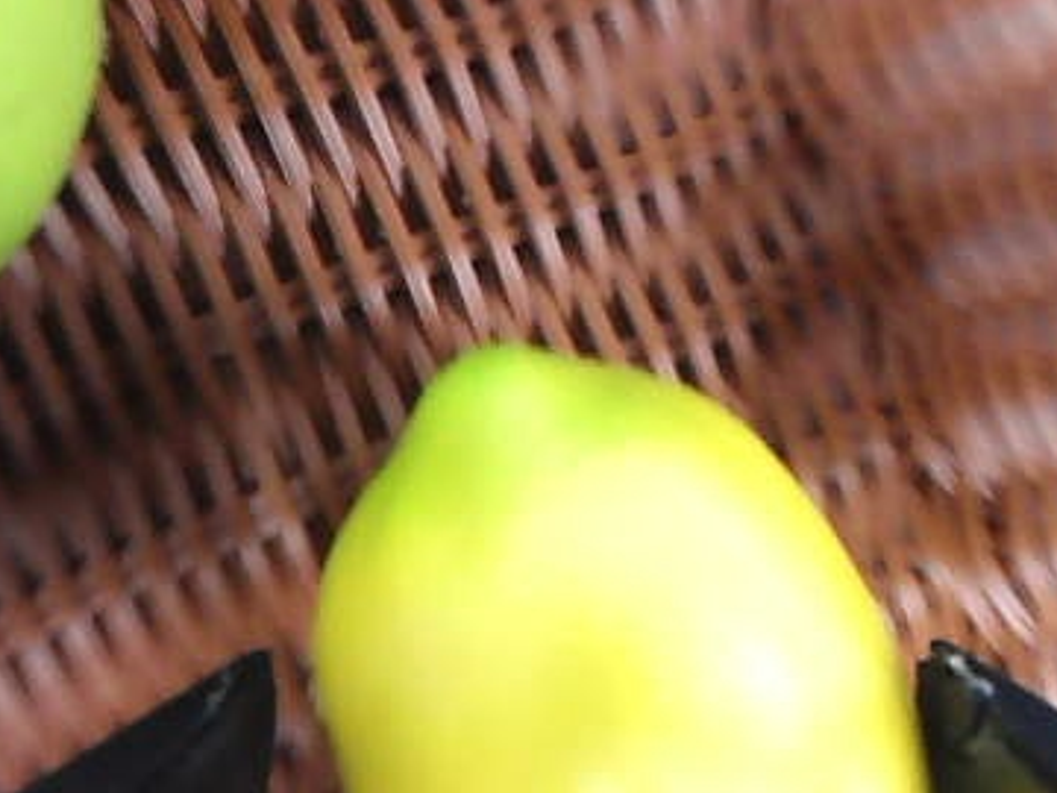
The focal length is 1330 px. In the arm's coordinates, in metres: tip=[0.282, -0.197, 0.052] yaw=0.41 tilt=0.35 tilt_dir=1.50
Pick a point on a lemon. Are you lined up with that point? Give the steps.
Lemon: pixel (623, 744)
Spot straight below the gripper: (600, 691)
Gap right in the image ≈ -0.001 m
Gap up in the image ≈ 0.000 m
Image right, in the arm's axes = (cos(yaw), sin(yaw)) = (cos(0.41), sin(0.41)) = (0.917, 0.399)
Image up, in the arm's axes = (-sin(yaw), cos(yaw)) = (-0.399, 0.917)
Move = gap right × image right + gap up × image up = -0.001 × (0.917, 0.399) + 0.000 × (-0.399, 0.917) = (-0.001, 0.000) m
Target = tip + move = (0.282, -0.197) + (-0.001, 0.000) = (0.281, -0.197) m
Distance to move = √((-0.001)² + 0.000²) = 0.001 m
Lined up (within 0.02 m)? 0.001 < 0.02, so yes
